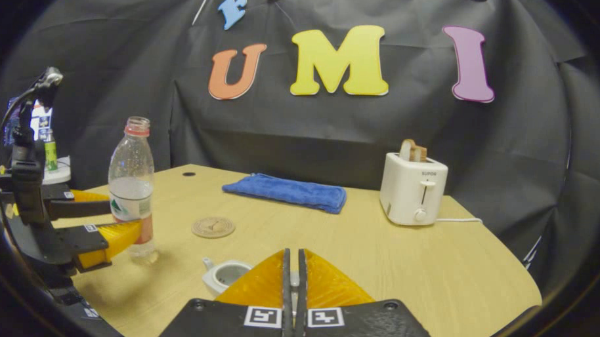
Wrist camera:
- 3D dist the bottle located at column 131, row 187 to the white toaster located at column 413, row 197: 503 millimeters.
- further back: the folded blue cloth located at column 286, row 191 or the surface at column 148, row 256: The folded blue cloth located at column 286, row 191.
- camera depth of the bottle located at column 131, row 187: 186 millimeters.
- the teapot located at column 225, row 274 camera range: 206 millimeters.
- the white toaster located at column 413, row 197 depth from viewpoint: 412 millimeters.
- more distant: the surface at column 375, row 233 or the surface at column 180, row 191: The surface at column 180, row 191.
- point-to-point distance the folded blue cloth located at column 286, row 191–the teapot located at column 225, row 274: 398 millimeters.
